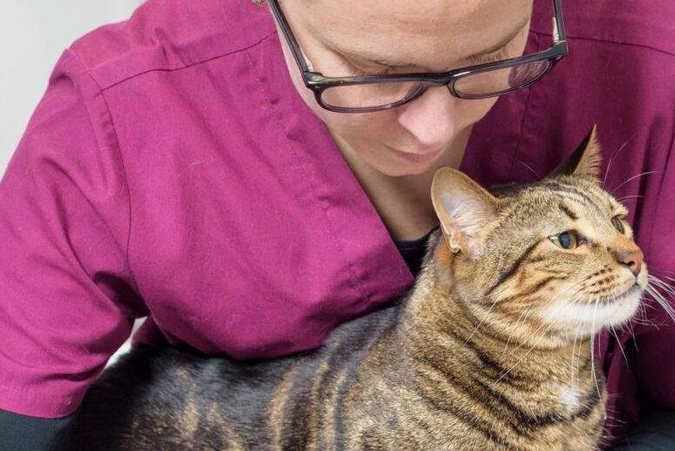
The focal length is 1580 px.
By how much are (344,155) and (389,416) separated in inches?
7.7

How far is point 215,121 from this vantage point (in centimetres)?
113

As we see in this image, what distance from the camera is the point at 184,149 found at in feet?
3.62

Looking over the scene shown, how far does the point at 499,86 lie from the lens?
102cm

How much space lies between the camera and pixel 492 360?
113cm

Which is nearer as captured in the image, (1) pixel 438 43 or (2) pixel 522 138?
(1) pixel 438 43

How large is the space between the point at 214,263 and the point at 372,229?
116mm

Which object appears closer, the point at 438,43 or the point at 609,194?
the point at 438,43

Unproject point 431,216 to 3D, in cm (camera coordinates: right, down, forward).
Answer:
(7, -1, 120)

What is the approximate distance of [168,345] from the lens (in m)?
1.21

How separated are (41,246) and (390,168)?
242 millimetres

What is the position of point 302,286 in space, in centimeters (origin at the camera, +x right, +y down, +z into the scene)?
(-2, 4, 113)

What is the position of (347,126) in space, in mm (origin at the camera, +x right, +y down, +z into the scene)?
(7, -65, 1039)

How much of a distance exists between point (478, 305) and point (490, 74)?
0.68 ft

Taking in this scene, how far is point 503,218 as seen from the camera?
113cm

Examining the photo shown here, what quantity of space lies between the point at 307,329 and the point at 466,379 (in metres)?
0.12

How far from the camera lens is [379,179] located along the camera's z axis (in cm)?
117

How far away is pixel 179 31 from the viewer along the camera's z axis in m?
1.14

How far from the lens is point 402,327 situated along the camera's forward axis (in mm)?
1123

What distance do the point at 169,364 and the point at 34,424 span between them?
168 mm
